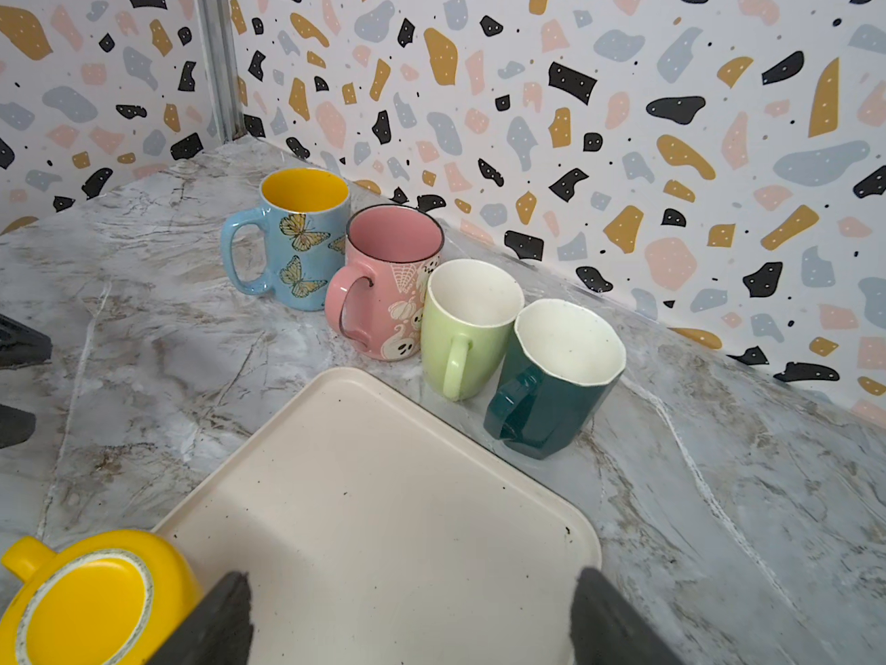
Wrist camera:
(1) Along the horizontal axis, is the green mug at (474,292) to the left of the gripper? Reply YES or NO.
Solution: NO
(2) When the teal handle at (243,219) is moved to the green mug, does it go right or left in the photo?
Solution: right
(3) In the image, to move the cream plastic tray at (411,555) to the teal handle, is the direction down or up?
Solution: up
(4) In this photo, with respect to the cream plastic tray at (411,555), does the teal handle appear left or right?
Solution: left
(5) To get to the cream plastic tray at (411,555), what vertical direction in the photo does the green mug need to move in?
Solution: down
